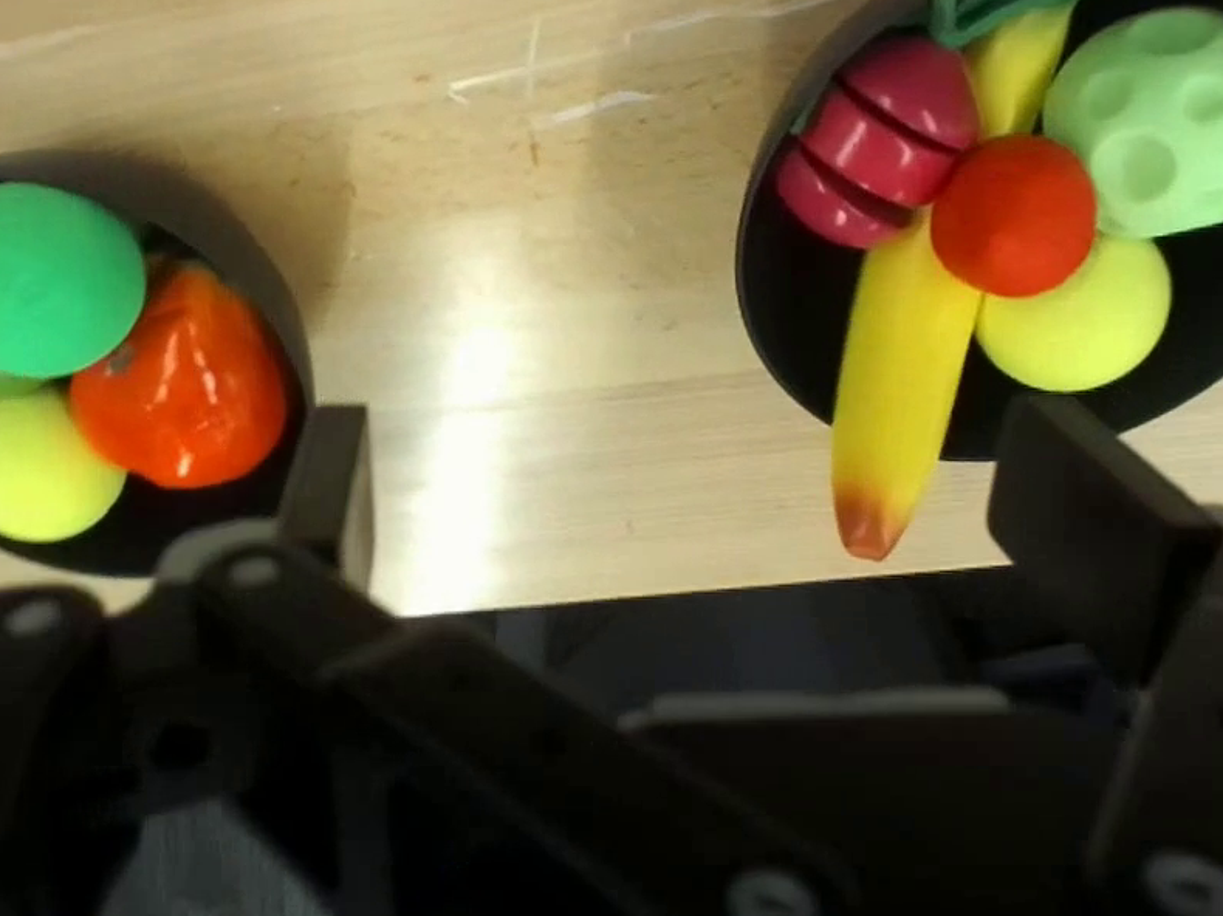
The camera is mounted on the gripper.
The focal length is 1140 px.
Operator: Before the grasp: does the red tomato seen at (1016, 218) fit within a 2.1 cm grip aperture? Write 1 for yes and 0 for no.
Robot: 0
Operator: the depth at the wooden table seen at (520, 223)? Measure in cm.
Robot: approx. 41.5 cm
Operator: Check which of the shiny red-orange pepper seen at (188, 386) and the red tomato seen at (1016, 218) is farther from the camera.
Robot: the shiny red-orange pepper
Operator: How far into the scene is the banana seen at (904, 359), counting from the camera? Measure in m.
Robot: approx. 0.343 m
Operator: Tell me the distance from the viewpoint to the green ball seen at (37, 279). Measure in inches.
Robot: approx. 13.0 in
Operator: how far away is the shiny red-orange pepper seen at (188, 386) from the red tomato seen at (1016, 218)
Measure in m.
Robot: approx. 0.261 m
